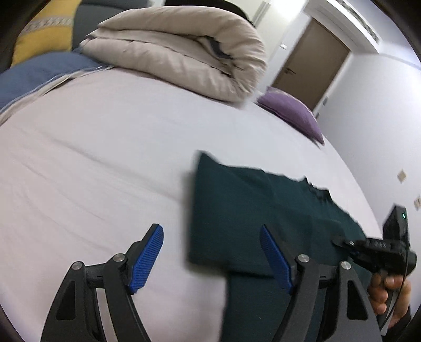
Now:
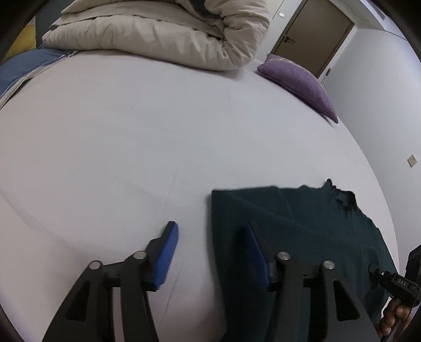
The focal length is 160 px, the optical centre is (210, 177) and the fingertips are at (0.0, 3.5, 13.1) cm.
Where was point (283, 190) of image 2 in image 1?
[267, 174]
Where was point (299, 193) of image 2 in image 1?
[278, 179]
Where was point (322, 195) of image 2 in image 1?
[298, 185]
